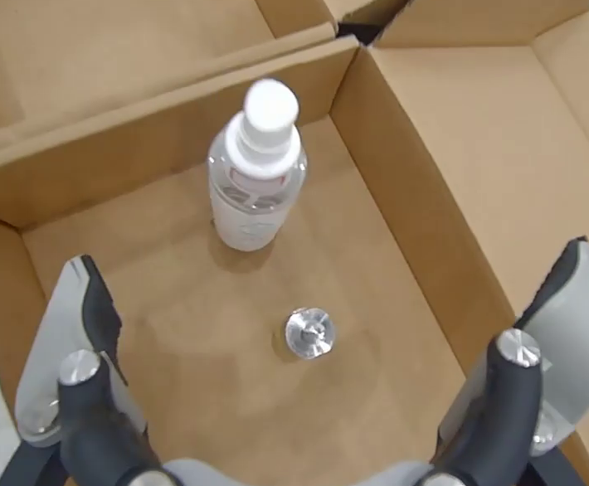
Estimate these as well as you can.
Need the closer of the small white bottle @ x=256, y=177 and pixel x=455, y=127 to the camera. small white bottle @ x=256, y=177
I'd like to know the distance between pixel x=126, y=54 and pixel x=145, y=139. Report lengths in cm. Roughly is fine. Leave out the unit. 10
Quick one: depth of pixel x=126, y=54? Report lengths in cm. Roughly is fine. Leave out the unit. 26
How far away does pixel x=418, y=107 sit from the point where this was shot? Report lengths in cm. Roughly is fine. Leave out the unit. 21
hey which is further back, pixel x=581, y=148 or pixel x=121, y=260 pixel x=581, y=148
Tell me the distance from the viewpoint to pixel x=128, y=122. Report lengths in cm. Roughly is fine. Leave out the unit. 19
